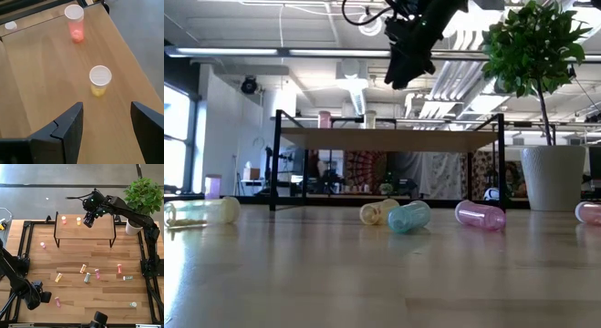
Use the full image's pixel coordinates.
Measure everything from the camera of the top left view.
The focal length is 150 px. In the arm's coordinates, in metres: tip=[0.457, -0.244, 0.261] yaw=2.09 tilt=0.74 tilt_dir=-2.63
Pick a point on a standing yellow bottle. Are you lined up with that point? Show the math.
Standing yellow bottle: at (99, 82)
Where the gripper would land if lowered straight down: (101, 123)
Gap right in the image ≈ -0.006 m
Gap up in the image ≈ 0.040 m
Image right, in the arm's axes = (cos(yaw), sin(yaw)) = (cos(2.09), sin(2.09)) = (-0.496, 0.868)
Image up, in the arm's axes = (-sin(yaw), cos(yaw)) = (-0.868, -0.496)
Move = gap right * image right + gap up * image up = -0.006 * (-0.496, 0.868) + 0.040 * (-0.868, -0.496) = (-0.032, -0.025) m
Target = tip + move = (0.457, -0.244) + (-0.032, -0.025) = (0.425, -0.269) m
Distance to move = sqrt((-0.032)^2 + (-0.025)^2) = 0.041 m
Lined up (within 0.02 m)? 0.041 >= 0.02, so no
